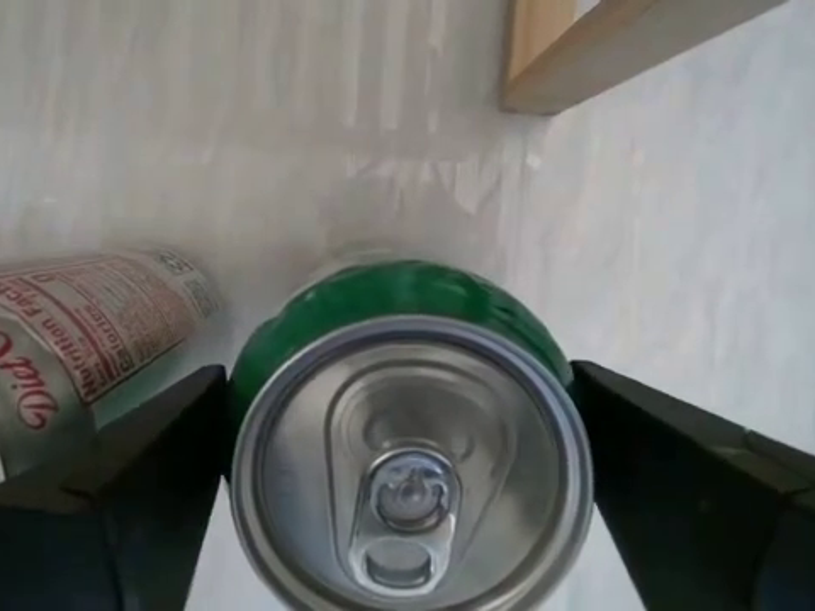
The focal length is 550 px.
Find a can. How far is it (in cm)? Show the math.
Pixel: (413, 469)
Endpoints: (238, 434), (584, 434)
Size in pixels = 584 - 238 = 346 px
Real size ≈ 5.4 cm
Distance from the camera = focal length * real size / size in pixels = 550 * 5.4 / 346 = 8.6 cm
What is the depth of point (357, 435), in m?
0.085
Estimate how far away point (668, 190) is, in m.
0.192
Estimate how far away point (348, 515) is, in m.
0.085
